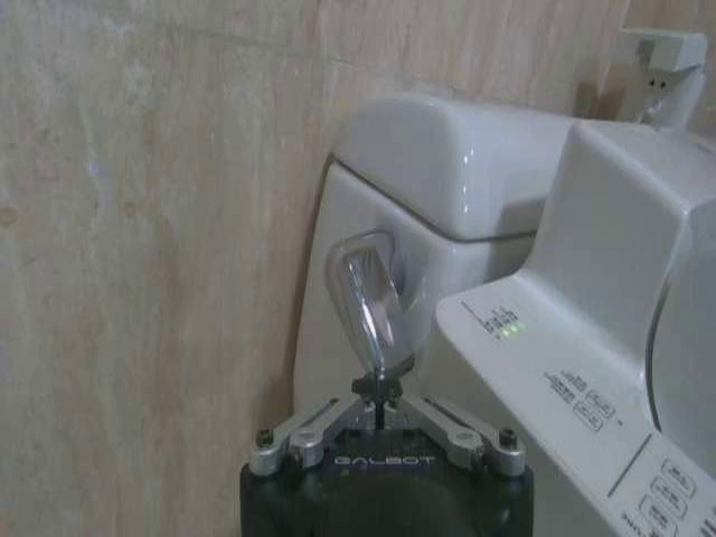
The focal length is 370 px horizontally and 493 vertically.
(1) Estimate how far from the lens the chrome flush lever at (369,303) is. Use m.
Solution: It's 0.23 m away.
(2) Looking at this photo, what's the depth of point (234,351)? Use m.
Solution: Around 0.35 m.
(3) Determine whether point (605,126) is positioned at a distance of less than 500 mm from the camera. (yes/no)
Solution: Yes.
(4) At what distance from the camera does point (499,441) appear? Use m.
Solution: Roughly 0.12 m from the viewpoint.
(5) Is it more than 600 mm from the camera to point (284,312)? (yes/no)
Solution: No.
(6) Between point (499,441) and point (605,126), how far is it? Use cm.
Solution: ~17 cm
